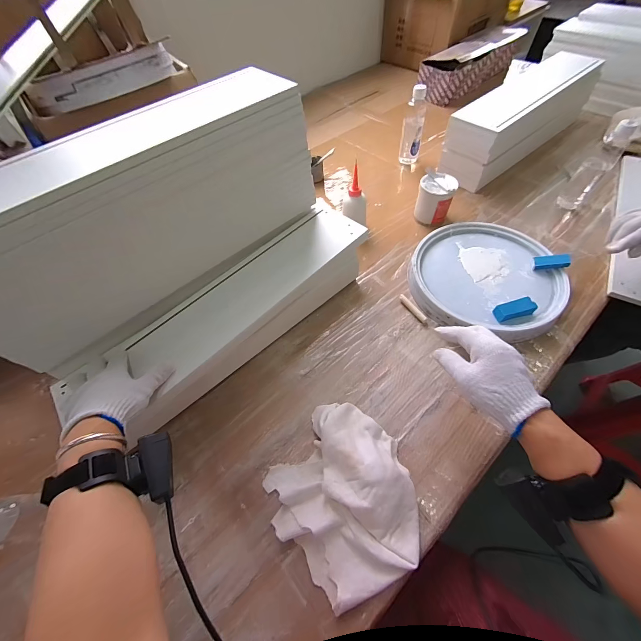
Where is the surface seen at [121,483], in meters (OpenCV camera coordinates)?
(-0.199, 0.163, 0.287)

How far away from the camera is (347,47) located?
128.1 centimetres

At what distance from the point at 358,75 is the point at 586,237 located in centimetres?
126.9

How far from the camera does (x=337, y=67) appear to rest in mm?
1320

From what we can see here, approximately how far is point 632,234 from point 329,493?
2.244 ft

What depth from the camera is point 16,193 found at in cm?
39.5

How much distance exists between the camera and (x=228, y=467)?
459 millimetres

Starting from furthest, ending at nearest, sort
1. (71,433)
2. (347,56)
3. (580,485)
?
(347,56)
(71,433)
(580,485)

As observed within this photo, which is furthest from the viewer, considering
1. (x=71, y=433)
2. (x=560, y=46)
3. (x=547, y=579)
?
(x=560, y=46)

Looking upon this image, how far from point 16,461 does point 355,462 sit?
0.580 metres

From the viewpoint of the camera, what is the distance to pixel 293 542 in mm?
398

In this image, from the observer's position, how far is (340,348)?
0.557 metres

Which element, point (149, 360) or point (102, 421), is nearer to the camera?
point (102, 421)

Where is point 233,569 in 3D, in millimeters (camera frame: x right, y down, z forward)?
(-116, 332, 382)

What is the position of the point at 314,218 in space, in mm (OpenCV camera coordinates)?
(-13, -217, 614)

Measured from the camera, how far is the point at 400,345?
553 millimetres

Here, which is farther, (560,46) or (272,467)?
(560,46)

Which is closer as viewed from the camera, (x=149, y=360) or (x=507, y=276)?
(x=149, y=360)

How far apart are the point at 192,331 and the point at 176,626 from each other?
1.269 feet

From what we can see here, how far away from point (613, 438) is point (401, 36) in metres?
2.001

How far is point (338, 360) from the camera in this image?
54.5cm

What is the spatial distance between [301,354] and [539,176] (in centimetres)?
87.8

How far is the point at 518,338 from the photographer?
1.725 feet
